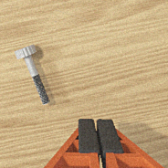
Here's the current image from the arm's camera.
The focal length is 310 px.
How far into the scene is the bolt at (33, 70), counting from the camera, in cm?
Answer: 18 centimeters
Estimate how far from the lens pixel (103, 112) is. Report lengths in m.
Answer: 0.19 meters
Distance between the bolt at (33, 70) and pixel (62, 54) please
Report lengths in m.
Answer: 0.02 meters
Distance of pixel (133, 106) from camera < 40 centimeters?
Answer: Yes
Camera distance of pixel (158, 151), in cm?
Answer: 20 centimeters
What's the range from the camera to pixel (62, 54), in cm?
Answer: 18 centimeters
